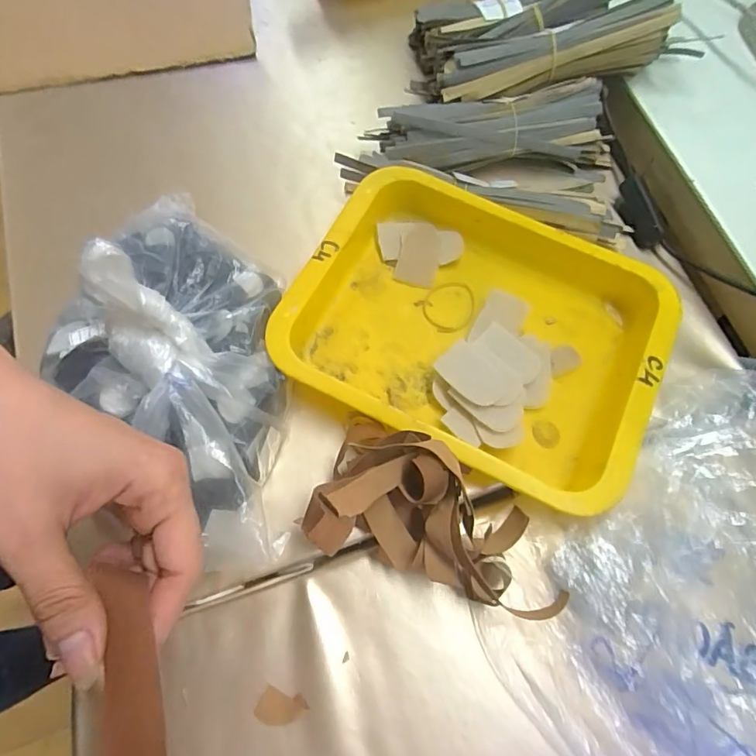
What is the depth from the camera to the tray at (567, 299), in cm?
36.2
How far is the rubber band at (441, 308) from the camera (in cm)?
39.2
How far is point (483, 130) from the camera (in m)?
0.402
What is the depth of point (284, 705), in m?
0.302
